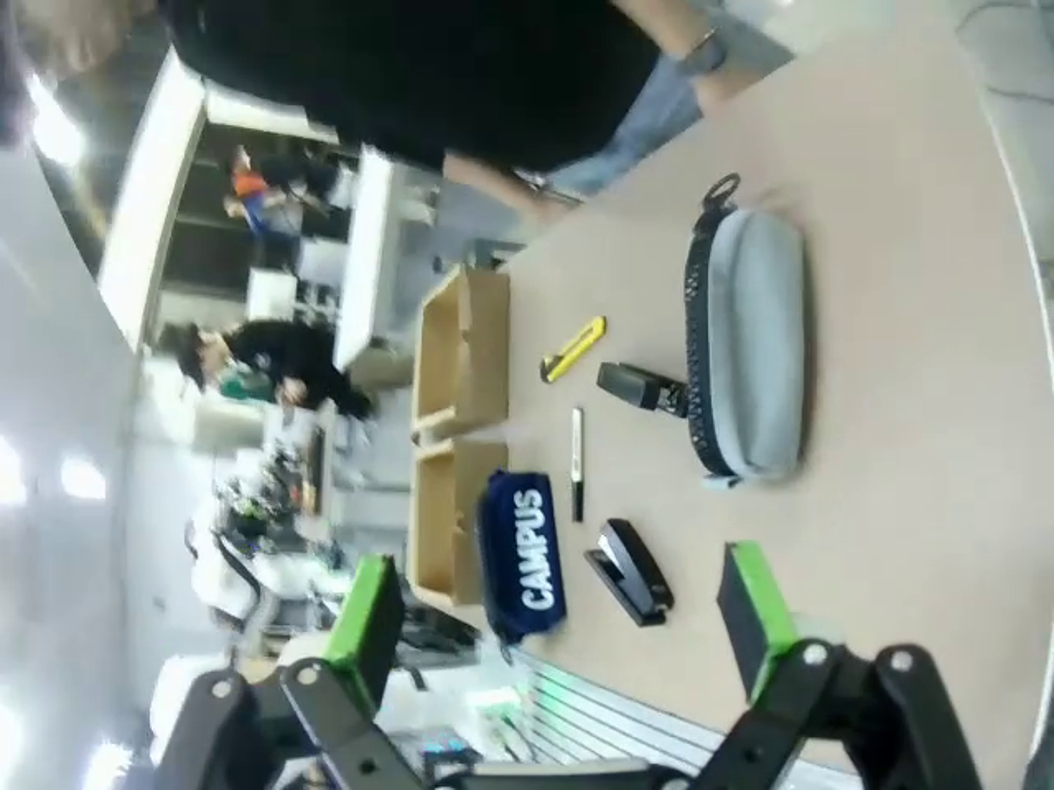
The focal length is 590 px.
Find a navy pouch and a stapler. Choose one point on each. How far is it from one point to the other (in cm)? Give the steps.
Navy pouch: pixel (524, 601), depth ≈ 69.9 cm
Stapler: pixel (623, 563), depth ≈ 57.0 cm
Gap across the image ≈ 12.9 cm
Depth gap = 69.9 - 57.0 = 12.9 cm
Distance = √(gap across the image² + depth gap²) = √(12.9² + 12.9²) = 18.2 cm
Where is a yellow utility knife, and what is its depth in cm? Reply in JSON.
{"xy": [554, 366], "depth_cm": 76.6}
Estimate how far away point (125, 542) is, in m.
4.657
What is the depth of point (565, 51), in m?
0.614
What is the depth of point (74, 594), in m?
3.152
